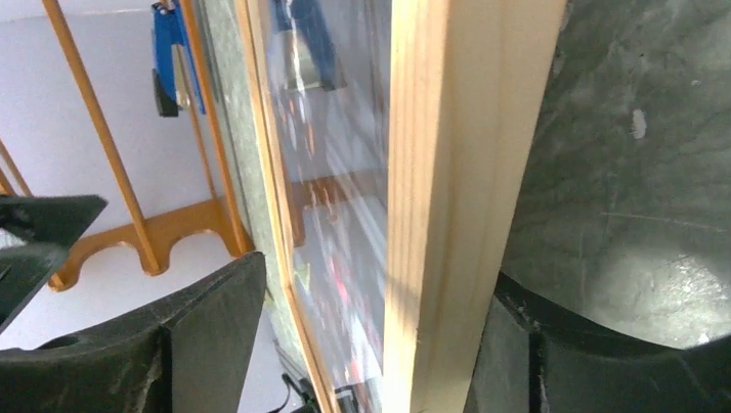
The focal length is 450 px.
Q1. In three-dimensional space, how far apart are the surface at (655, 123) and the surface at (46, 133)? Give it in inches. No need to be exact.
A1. My estimate is 37 inches.

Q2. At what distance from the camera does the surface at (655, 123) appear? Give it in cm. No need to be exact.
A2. Roughly 12 centimetres.

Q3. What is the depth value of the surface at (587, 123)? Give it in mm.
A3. Around 136 millimetres.

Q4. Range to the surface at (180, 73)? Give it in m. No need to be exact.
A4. Estimated at 0.59 metres.

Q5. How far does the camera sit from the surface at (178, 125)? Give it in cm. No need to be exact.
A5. Its depth is about 84 centimetres.

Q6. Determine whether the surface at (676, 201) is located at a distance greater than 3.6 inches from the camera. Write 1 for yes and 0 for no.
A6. 1

